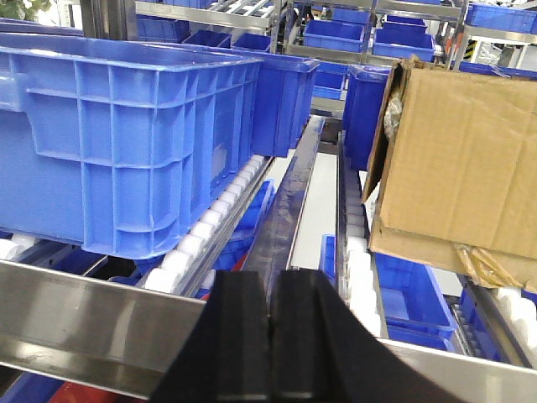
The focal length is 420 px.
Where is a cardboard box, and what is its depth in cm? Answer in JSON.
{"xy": [457, 159], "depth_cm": 40.2}
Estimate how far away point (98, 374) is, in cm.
31.7
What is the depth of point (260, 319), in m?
0.089
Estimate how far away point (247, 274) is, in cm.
10.8
